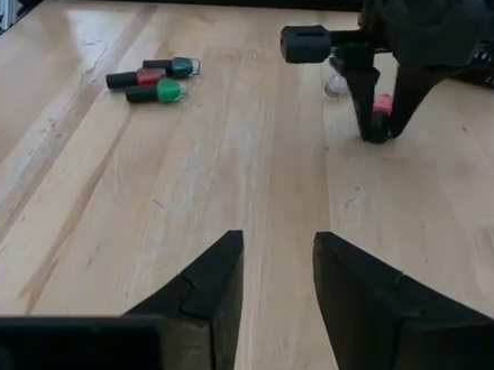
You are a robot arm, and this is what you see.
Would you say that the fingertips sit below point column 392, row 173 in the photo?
yes

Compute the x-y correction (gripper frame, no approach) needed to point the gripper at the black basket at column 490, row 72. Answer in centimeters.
24 to the right and 3 up

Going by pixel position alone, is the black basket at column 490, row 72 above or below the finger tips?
above

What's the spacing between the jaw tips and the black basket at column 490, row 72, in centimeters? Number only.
38

